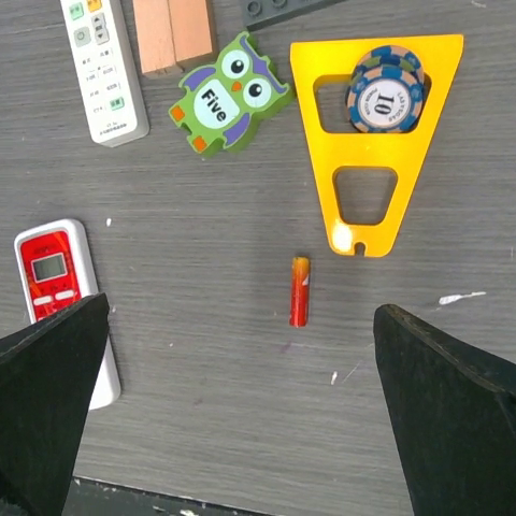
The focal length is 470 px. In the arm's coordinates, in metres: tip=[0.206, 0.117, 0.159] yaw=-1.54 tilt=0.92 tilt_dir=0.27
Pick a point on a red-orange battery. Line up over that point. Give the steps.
Red-orange battery: pixel (300, 262)
Going straight down, the gripper lands at: (314, 286)
Offset right in the image ≈ -0.007 m
Offset up in the image ≈ 0.015 m
Image right, in the arm's axes = (cos(yaw), sin(yaw)) = (cos(-1.54), sin(-1.54)) = (0.031, -1.000)
Image up, in the arm's axes = (-sin(yaw), cos(yaw)) = (1.000, 0.031)
Move = offset right * image right + offset up * image up = -0.007 * (0.031, -1.000) + 0.015 * (1.000, 0.031) = (0.015, 0.007) m
Target = tip + move = (0.206, 0.117) + (0.015, 0.007) = (0.221, 0.124) m
Length of the move = sqrt(0.015^2 + 0.007^2) = 0.017 m
Already lined up (within 0.02 m)? 0.017 < 0.02, so yes
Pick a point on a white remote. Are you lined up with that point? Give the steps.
White remote: pixel (110, 47)
Going straight down, the gripper lands at: (314, 286)
Offset right in the image ≈ -0.130 m
Offset up in the image ≈ 0.156 m
Image right, in the arm's axes = (cos(yaw), sin(yaw)) = (cos(-1.54), sin(-1.54)) = (0.031, -1.000)
Image up, in the arm's axes = (-sin(yaw), cos(yaw)) = (1.000, 0.031)
Move = offset right * image right + offset up * image up = -0.130 * (0.031, -1.000) + 0.156 * (1.000, 0.031) = (0.152, 0.135) m
Target = tip + move = (0.206, 0.117) + (0.152, 0.135) = (0.358, 0.252) m
Length of the move = sqrt(0.152^2 + 0.135^2) = 0.203 m
Lined up (within 0.02 m)? 0.203 >= 0.02, so no
